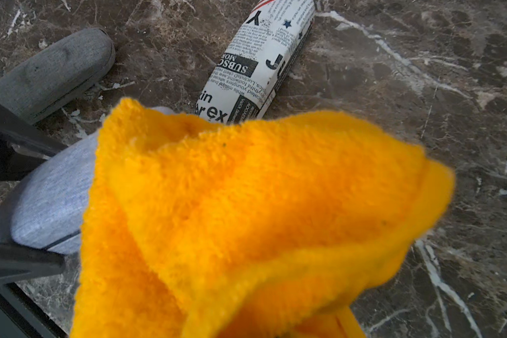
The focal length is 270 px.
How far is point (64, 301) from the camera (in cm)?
27.3
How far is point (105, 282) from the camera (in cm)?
8.4
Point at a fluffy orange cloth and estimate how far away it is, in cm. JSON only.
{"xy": [245, 229], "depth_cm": 6.6}
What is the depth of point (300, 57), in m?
0.28
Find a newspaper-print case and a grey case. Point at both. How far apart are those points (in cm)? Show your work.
Newspaper-print case: at (262, 60), depth ≈ 24.1 cm
Grey case: at (54, 71), depth ≈ 29.8 cm
Gap across the image ≈ 22.5 cm
Depth gap = 29.8 − 24.1 = 5.7 cm
Total distance = √(gap across the image² + depth gap²) = √(22.5² + 5.7²) = 23.2 cm
